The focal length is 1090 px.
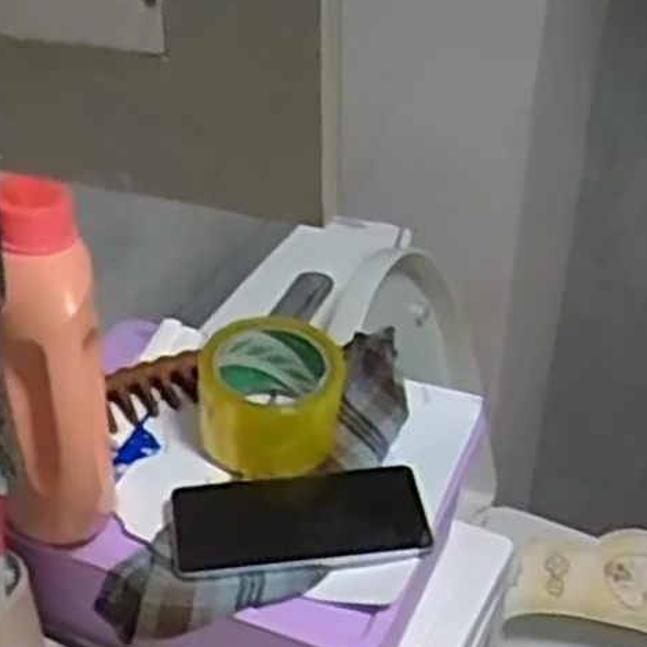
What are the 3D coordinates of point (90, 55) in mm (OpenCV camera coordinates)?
(-83, -95, 391)

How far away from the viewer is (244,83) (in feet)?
1.24

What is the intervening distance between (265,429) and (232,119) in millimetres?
370

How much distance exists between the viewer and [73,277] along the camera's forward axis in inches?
24.70

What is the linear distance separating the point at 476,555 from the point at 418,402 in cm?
13.8

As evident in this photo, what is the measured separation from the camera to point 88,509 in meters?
0.66

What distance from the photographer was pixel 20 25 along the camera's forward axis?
0.40 m

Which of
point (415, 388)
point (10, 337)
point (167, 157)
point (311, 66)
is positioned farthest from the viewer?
point (415, 388)

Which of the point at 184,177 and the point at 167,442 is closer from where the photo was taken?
the point at 184,177

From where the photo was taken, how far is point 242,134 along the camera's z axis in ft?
1.30

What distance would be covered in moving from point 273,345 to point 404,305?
0.43 meters

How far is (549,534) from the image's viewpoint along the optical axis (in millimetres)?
1341

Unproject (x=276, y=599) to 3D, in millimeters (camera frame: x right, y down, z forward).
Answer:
(-29, 169, 657)

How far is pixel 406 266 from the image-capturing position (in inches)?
44.92

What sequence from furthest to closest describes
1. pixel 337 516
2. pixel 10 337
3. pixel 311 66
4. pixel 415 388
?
pixel 415 388 → pixel 337 516 → pixel 10 337 → pixel 311 66

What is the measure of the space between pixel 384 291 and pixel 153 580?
58.2 centimetres

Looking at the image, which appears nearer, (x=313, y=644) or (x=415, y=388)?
(x=313, y=644)

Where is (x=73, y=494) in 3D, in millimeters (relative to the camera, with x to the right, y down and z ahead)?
(-152, 104, 652)

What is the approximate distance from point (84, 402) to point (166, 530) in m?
0.12

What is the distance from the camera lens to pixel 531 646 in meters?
1.38

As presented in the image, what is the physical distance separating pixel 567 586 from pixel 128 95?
1058mm

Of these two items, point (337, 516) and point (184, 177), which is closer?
point (184, 177)

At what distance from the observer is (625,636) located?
1.31m
